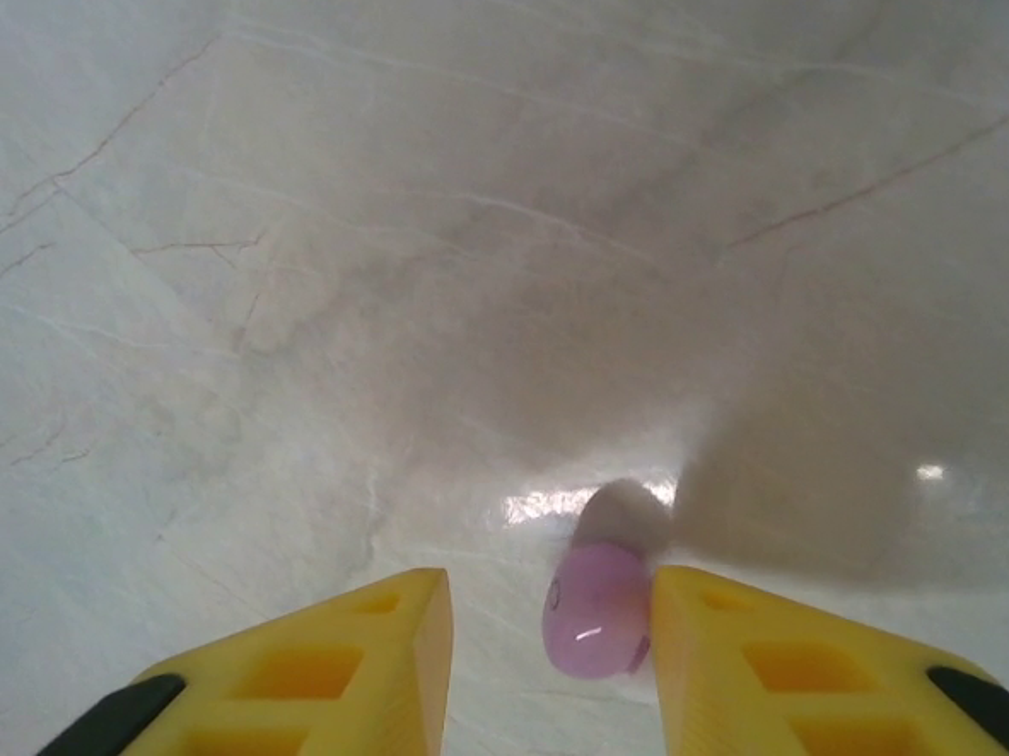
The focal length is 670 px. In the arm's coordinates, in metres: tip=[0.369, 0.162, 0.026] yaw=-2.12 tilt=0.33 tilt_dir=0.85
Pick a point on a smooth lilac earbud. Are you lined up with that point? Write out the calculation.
Smooth lilac earbud: at (598, 601)
Where the gripper would land: (560, 576)
Offset right in the image: about 0.005 m
Offset up in the image: about -0.001 m
Image right, in the arm's axes = (cos(yaw), sin(yaw)) = (cos(-2.12), sin(-2.12)) = (-0.522, -0.853)
Image up, in the arm's axes = (-sin(yaw), cos(yaw)) = (0.853, -0.522)
Move = offset right * image right + offset up * image up = 0.005 * (-0.522, -0.853) + (-0.001) * (0.853, -0.522) = (-0.003, -0.004) m
Goal = tip + move = (0.369, 0.162) + (-0.003, -0.004) = (0.366, 0.158) m
Length of the move = sqrt((-0.003)^2 + (-0.004)^2) = 0.005 m
Lined up (within 0.02 m)? 0.005 < 0.02, so yes
